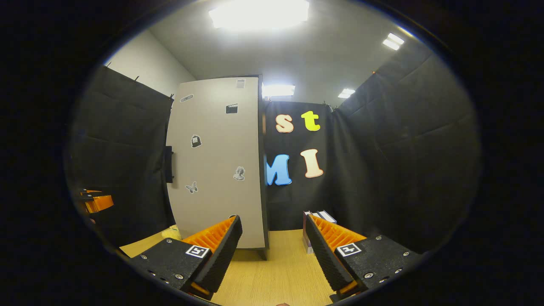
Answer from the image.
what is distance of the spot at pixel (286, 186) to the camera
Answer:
106.2 centimeters or so.
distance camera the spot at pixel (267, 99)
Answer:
Estimated at 140.3 centimeters.
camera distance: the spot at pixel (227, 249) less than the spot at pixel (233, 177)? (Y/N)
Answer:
Y
